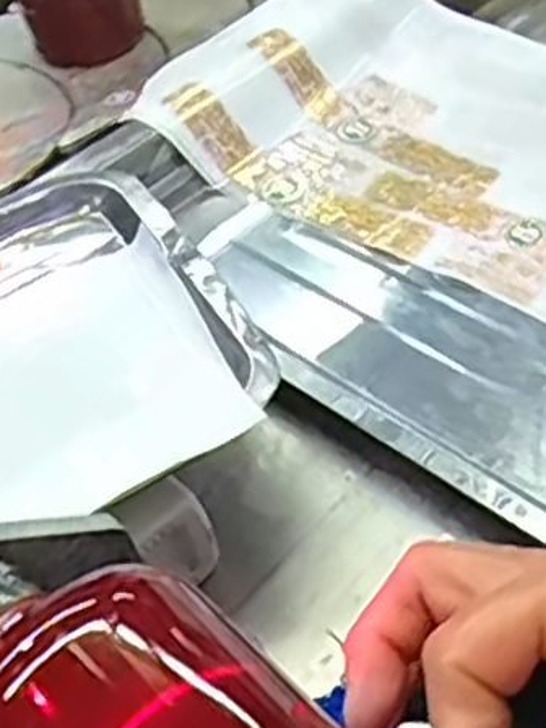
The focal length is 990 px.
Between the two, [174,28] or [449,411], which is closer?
[449,411]

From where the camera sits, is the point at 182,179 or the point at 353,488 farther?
the point at 182,179

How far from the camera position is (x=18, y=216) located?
19.46 inches

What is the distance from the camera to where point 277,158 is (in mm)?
577

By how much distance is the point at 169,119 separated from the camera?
0.571 metres

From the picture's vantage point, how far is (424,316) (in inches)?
19.01

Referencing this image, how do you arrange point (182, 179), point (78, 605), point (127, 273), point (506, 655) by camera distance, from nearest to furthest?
1. point (506, 655)
2. point (78, 605)
3. point (127, 273)
4. point (182, 179)

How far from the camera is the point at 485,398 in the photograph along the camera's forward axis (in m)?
0.440

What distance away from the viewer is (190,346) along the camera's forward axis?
0.418 m

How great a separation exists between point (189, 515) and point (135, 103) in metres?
0.308

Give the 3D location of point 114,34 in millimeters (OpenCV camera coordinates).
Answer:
(-106, -219, 653)

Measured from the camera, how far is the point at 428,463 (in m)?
0.402

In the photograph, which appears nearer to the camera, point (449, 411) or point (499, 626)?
point (499, 626)

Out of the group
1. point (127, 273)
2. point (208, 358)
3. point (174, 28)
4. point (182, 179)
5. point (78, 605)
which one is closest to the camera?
point (78, 605)

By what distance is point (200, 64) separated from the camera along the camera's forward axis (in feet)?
1.988

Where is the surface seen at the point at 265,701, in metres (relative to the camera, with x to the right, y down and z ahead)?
(-0.001, 0.081, 0.250)

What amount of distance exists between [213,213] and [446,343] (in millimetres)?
174

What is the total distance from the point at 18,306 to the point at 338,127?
9.24 inches

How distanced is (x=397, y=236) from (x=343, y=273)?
1.52 inches

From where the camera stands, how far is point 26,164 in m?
0.580

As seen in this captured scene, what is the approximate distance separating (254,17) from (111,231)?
24.9 centimetres

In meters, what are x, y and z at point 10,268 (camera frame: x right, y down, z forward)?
(-0.124, -0.046, 0.481)

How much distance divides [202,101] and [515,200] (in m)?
0.192
